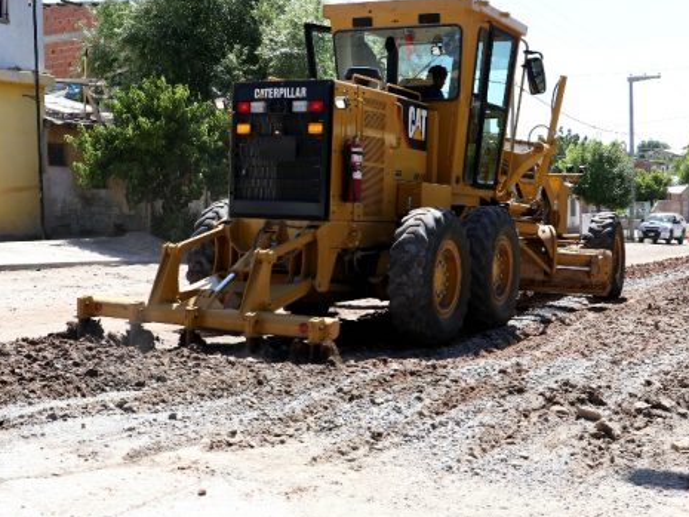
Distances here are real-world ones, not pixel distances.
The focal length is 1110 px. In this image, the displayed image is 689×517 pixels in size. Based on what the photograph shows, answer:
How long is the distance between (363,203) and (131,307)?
2.46 meters

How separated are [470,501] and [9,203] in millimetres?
20301

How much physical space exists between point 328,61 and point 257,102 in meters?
3.31

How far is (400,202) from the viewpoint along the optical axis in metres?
11.4

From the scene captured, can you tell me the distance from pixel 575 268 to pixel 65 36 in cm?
3451

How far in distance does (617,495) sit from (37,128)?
21032 mm

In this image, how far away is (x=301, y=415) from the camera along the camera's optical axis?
7.25 m

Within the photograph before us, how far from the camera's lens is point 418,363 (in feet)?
30.2

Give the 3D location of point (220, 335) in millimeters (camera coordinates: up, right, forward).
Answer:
(-745, -1203, 10666)

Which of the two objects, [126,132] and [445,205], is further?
[126,132]

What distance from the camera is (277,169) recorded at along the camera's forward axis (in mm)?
10562

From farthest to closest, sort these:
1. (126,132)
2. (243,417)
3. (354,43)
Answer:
(126,132) → (354,43) → (243,417)

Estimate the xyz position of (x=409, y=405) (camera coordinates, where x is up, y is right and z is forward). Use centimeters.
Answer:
(-100, 44, 758)

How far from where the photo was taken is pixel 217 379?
810 cm

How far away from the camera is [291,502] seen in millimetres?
5499

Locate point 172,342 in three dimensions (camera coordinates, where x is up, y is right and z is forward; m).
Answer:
(-0.82, -1.68, 10.76)

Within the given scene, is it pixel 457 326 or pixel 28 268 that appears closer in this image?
pixel 457 326

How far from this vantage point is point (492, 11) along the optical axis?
38.9 ft

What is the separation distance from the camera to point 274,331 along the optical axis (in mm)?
9166

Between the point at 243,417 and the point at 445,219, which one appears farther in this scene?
the point at 445,219

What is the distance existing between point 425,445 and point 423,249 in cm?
357

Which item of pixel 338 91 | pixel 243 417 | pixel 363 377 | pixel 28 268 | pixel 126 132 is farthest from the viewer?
pixel 126 132

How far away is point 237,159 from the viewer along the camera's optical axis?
1081cm
